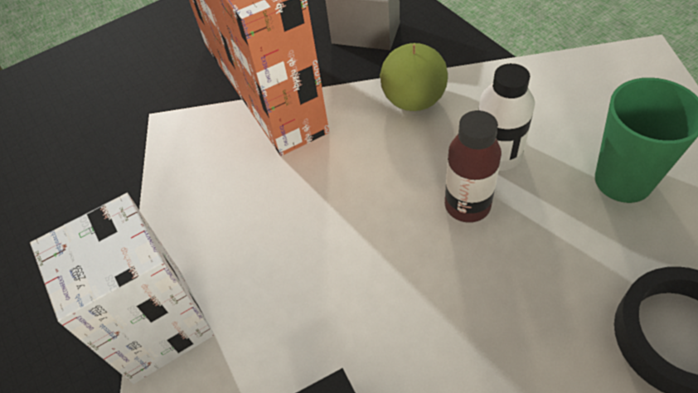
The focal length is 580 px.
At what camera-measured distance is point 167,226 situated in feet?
1.82

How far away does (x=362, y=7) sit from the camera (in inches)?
25.01

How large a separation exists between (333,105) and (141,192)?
21.9 cm

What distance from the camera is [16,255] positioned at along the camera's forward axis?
0.55 meters

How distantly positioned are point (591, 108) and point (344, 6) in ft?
0.94

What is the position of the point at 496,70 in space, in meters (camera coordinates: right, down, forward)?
(0.127, -0.108, 0.496)

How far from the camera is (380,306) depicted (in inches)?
19.22

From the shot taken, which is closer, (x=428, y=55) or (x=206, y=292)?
(x=206, y=292)

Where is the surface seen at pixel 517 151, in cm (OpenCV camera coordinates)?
(15.8, -4.2, 54.1)

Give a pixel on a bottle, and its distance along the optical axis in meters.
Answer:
(472,167), 0.466 meters

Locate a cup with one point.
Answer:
(650, 117)

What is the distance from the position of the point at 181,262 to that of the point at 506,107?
0.32 metres

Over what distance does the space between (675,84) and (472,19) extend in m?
1.69

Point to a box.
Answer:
(266,55)

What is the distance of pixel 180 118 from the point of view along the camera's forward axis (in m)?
0.64

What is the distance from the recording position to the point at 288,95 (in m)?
0.54

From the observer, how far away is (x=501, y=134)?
0.52 metres

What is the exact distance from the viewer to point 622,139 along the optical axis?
0.47 meters

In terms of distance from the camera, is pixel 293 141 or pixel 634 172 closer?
pixel 634 172

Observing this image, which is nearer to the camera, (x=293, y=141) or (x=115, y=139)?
(x=293, y=141)
